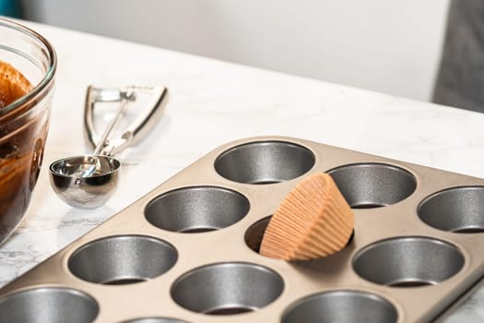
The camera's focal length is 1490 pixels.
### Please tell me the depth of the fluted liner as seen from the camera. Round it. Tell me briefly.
Measured from the camera, the fluted liner is 98cm away.

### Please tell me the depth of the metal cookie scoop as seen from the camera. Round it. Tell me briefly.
Measured from the camera, the metal cookie scoop is 113cm away.

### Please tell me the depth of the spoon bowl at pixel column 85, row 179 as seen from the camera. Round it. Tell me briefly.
Measured from the camera, the spoon bowl at pixel column 85, row 179 is 108cm away.

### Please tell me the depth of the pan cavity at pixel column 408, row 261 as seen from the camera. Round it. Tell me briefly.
Measured from the camera, the pan cavity at pixel column 408, row 261 is 100cm away.

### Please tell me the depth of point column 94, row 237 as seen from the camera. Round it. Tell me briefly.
Measured from the camera, point column 94, row 237 is 101cm away.

